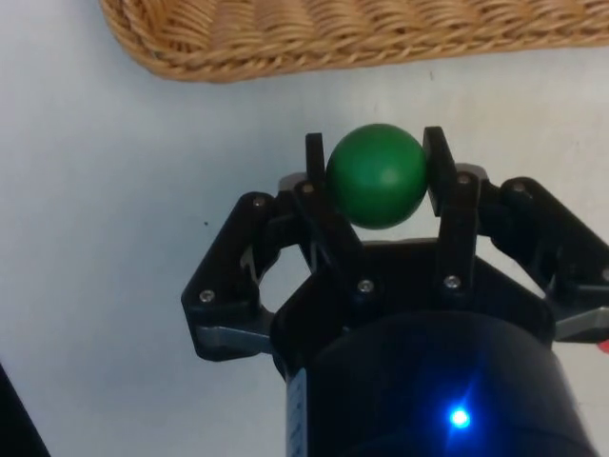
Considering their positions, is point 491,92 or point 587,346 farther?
point 587,346

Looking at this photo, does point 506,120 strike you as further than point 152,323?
No

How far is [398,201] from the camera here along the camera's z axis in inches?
8.10

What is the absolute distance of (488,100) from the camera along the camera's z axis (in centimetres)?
34.2

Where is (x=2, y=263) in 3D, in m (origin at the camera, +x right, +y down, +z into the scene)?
(-0.206, 0.017, 0.396)

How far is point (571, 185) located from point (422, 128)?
0.108 metres

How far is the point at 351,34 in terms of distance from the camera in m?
0.265

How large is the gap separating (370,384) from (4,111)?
0.314m

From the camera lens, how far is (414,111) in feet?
1.130

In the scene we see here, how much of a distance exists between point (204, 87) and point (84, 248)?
0.142 meters

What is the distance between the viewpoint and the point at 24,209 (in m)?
0.374

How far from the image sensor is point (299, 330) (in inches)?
5.33

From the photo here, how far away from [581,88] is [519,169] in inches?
2.29

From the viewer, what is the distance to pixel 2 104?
33.7 centimetres

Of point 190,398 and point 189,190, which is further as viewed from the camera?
point 190,398

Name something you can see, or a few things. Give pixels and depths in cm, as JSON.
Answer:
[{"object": "ball", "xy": [378, 175], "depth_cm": 20.4}]

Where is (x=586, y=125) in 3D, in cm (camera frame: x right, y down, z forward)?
(16.9, -6.8, 35.2)

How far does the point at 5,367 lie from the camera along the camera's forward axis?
44.8 cm
